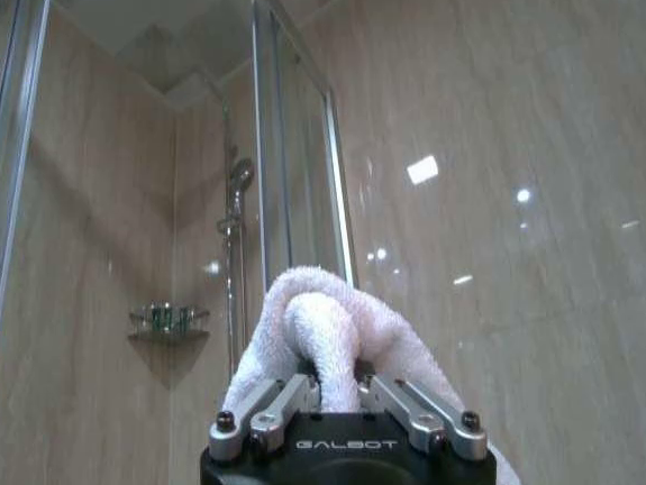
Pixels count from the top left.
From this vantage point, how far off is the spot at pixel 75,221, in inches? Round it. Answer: 50
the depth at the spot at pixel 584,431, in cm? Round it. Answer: 86
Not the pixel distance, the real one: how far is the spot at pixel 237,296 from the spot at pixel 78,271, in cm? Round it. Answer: 56
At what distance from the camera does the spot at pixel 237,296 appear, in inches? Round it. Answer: 57
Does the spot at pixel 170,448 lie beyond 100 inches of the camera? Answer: no
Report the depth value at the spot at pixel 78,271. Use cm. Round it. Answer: 125
